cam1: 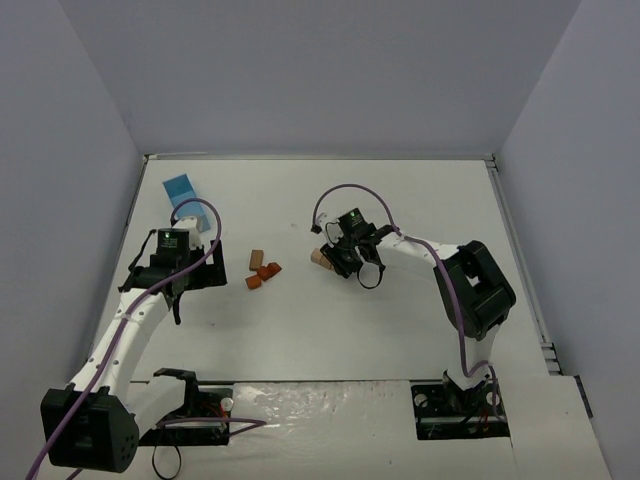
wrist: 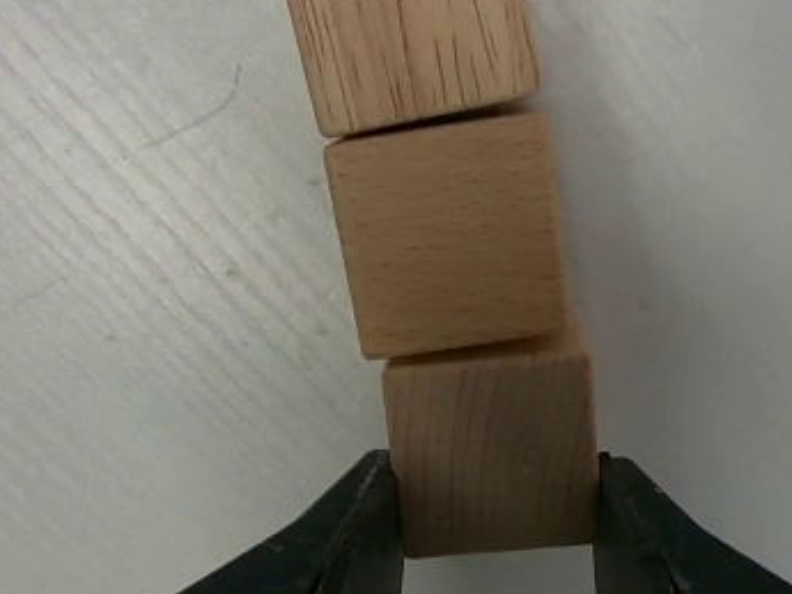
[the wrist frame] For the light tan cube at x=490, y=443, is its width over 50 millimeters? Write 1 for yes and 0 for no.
0

